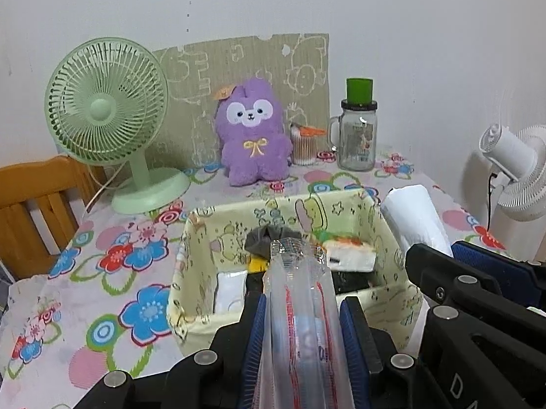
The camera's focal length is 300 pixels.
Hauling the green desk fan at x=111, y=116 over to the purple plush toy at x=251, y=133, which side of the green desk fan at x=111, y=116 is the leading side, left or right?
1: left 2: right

2

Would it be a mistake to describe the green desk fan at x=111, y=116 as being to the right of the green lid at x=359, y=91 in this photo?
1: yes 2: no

1

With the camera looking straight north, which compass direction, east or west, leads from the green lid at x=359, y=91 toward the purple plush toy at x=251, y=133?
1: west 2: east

1

